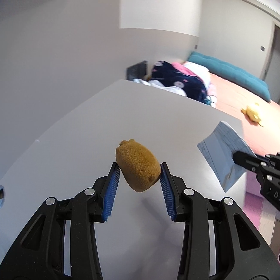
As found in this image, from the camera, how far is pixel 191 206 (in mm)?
70

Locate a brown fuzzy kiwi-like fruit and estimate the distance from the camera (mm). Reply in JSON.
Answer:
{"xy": [136, 165], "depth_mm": 109}

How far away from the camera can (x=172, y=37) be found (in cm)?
78.3

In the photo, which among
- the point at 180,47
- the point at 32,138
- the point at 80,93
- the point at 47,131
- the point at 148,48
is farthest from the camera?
the point at 180,47

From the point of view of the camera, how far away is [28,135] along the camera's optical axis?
0.248 metres

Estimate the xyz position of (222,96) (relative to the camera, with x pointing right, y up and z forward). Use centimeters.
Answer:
(77.8, 40.3, 103.2)

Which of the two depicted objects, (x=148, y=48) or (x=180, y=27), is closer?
(x=148, y=48)

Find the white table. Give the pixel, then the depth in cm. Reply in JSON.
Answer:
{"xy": [74, 133], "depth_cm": 29.6}

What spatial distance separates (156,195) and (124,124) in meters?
0.186

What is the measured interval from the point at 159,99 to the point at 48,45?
356mm

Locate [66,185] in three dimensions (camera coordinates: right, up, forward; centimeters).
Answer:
(-13.5, -8.5, 20.9)

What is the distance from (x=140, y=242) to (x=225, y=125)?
0.204 meters

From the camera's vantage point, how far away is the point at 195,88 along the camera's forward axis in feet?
1.791

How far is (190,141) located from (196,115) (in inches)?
4.48

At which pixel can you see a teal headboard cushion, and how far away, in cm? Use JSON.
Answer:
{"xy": [229, 71], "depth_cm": 135.1}

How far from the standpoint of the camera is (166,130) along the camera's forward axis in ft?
1.029

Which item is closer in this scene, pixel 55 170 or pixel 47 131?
pixel 55 170

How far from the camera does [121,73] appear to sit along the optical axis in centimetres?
49.2

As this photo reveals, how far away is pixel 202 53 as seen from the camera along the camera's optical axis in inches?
81.63

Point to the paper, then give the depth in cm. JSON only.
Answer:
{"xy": [224, 154], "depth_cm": 14.7}

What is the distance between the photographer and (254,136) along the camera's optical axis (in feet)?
2.351
